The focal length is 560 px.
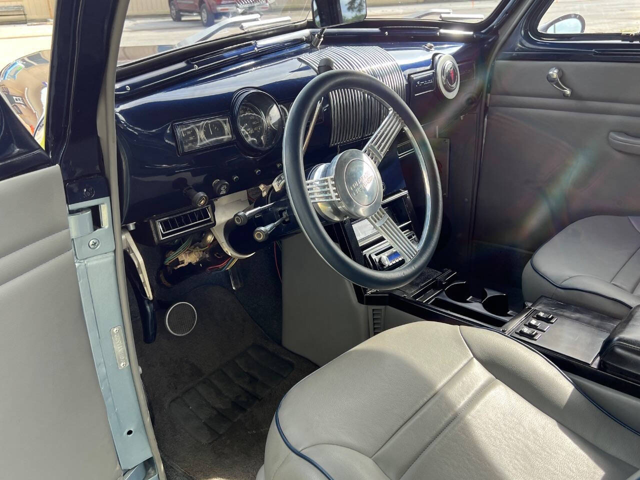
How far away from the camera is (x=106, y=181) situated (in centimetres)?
98

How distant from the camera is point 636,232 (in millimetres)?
1841

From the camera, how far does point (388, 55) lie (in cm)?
191

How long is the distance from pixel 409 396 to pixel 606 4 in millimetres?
1843

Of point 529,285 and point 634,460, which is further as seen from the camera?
point 529,285

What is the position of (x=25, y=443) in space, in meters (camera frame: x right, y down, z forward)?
(-0.48, 0.33, 0.92)

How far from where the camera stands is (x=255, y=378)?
6.62 ft

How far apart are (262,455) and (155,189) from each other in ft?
2.97

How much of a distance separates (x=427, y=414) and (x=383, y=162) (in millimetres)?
1026

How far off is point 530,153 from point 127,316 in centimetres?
178

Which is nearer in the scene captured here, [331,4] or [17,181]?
[17,181]

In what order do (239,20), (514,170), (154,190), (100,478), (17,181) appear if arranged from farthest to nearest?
1. (514,170)
2. (239,20)
3. (154,190)
4. (100,478)
5. (17,181)

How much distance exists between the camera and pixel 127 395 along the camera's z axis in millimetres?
1149

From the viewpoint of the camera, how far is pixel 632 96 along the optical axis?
201cm

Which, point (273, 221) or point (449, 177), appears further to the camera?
point (449, 177)

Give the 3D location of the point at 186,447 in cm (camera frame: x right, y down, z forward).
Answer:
(-42, 65, 175)

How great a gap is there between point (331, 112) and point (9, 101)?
0.90 meters

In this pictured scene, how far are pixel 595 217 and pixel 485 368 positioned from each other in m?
1.09

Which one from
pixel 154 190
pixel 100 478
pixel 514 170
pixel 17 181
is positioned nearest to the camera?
pixel 17 181

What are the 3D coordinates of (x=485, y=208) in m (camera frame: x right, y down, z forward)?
(0.72, -0.14, 2.46)

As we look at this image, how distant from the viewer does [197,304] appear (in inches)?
86.3

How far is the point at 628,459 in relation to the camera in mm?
1001

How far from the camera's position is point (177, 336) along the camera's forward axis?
2.08m
